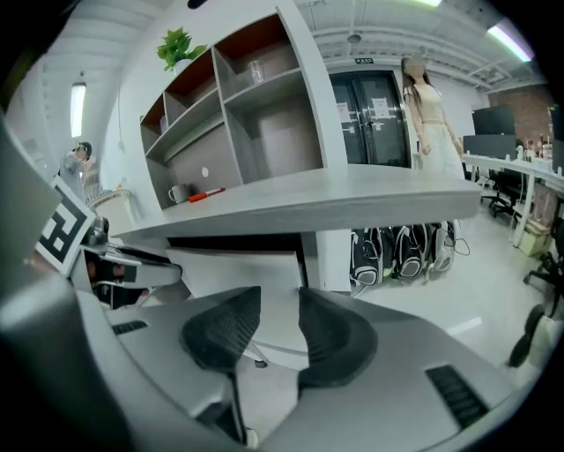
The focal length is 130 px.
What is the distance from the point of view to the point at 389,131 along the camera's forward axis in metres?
2.047

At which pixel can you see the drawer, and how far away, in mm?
(239, 269), 110 mm

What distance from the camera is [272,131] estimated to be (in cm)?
42.0

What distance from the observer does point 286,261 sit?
0.098m

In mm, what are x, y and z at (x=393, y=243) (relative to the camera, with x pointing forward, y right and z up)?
(601, 613, -112)

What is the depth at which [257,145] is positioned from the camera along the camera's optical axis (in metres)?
0.453

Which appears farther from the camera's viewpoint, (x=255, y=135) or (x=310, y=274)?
(x=255, y=135)

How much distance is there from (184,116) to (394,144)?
3.574 meters

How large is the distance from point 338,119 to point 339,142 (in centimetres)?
7.6

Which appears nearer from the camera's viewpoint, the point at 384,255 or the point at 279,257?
the point at 279,257

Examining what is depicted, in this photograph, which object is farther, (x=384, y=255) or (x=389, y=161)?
(x=389, y=161)

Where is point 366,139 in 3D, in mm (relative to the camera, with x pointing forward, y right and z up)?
(2316, 1818, 1792)

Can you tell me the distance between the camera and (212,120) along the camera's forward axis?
1.436ft

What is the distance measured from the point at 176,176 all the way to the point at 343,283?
1.104m

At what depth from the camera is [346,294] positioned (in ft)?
2.064

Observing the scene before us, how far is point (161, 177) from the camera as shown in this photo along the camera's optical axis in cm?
59.6

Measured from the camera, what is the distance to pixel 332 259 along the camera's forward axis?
55.9 centimetres

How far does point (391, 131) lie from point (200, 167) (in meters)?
3.553
